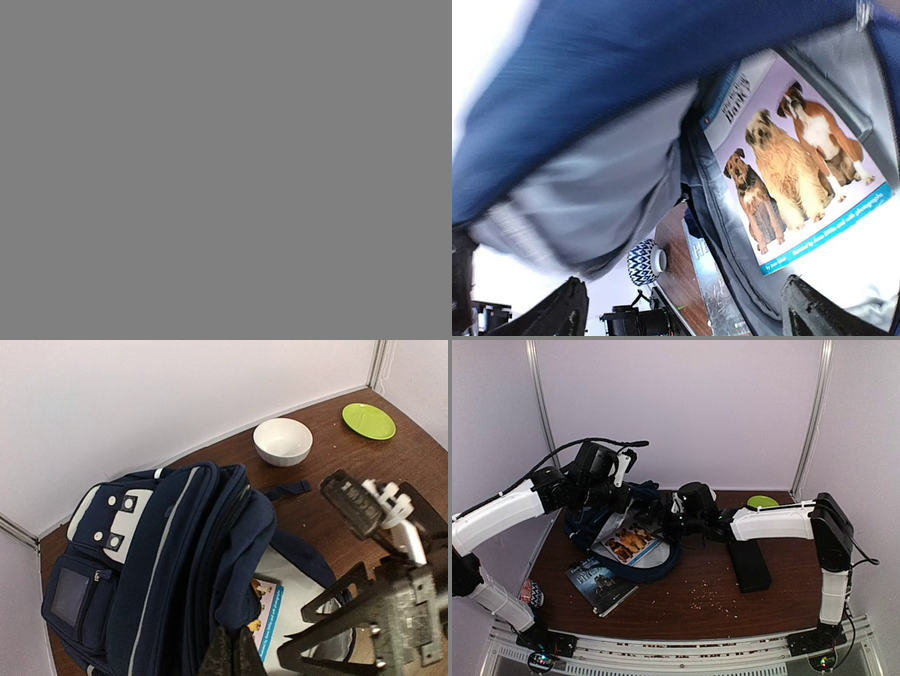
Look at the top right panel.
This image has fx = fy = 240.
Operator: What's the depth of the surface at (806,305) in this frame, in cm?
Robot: Somewhere near 7.0 centimeters.
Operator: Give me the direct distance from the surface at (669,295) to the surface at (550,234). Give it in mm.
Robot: About 455 millimeters, straight-line.
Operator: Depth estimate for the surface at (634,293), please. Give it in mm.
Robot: Somewhere near 634 millimeters.
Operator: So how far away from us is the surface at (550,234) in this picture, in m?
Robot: It's 0.103 meters away.
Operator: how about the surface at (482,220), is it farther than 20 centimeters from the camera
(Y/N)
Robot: N
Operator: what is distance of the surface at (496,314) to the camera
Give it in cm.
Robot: Looks like 29.7 centimeters.
